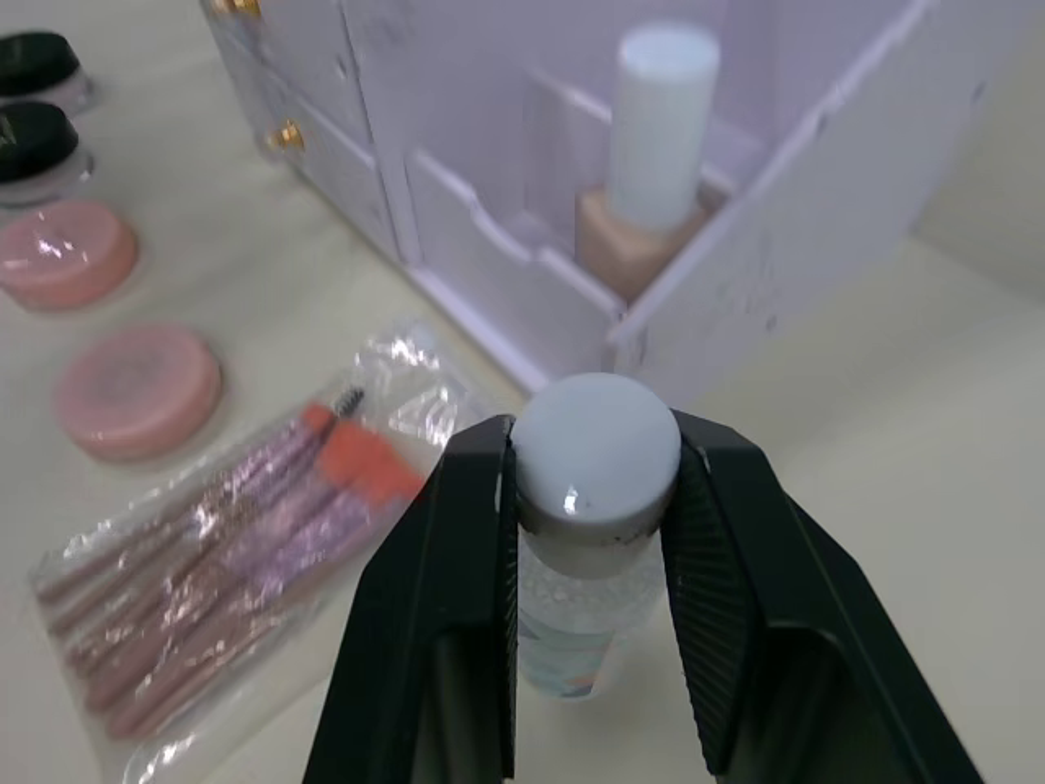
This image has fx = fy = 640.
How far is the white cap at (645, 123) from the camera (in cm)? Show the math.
True size ~ 2.2 cm
Opposite edges: (614, 118), (705, 133)
Size in the image = sqrt((705 - 614)**2 + (133 - 118)**2) = 92 px
Depth = focal length * true size / size in the image = 640 * 2.2 / 92 = 15.3 cm
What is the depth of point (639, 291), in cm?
17.8
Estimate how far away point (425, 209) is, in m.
0.227
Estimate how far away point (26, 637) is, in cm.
19.0
